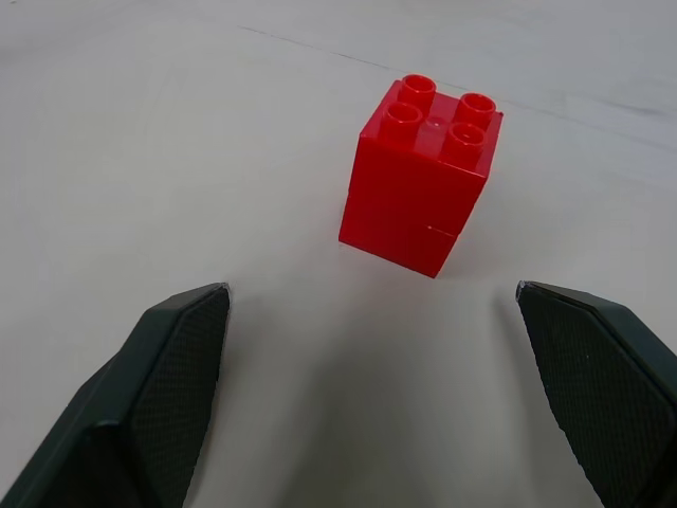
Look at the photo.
Query: Need to know if pixel (571, 294) is further from the camera than pixel (486, 266). Answer yes or no.
Result: no
Query: Estimate the camera's range to pixel (400, 442). Use cm.
Result: 8.5
Query: Find the distance between pixel (660, 97) and the camera. Use cm.
Result: 20.3
Query: In the actual world, pixel (555, 252) is how far from pixel (660, 97)? Use cm.
Result: 14.6
Query: Tell me how far into the scene pixel (519, 479) sits, measured from the camera. Use cm.
Result: 8.2
Query: pixel (555, 252) vs pixel (546, 374), which is further away
Result: pixel (555, 252)
